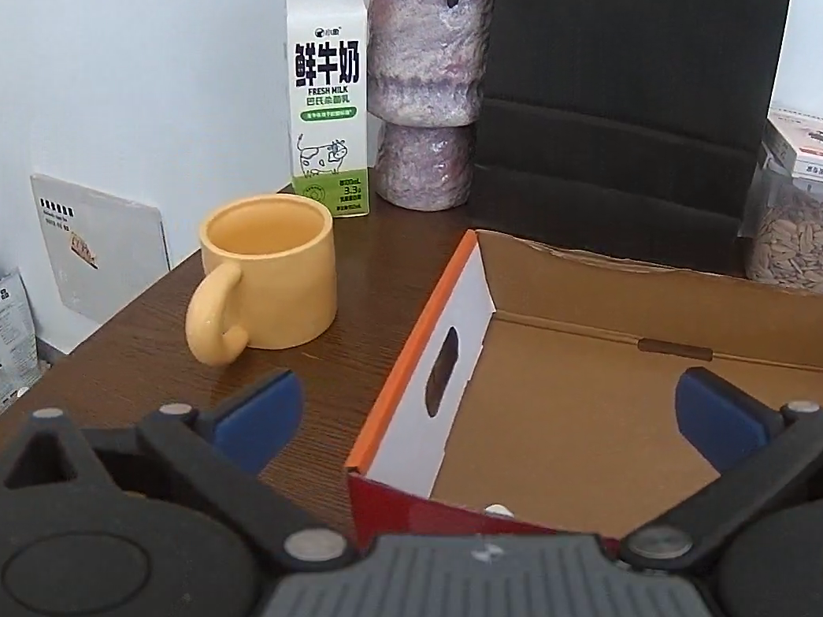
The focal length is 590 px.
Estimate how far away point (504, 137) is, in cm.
54.0
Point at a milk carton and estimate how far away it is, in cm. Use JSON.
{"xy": [324, 2], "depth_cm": 48.0}
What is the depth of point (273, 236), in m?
0.427
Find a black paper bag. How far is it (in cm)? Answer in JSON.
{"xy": [639, 20], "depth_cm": 46.4}
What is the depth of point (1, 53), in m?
0.841
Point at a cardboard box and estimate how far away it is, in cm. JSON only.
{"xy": [530, 386], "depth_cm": 37.7}
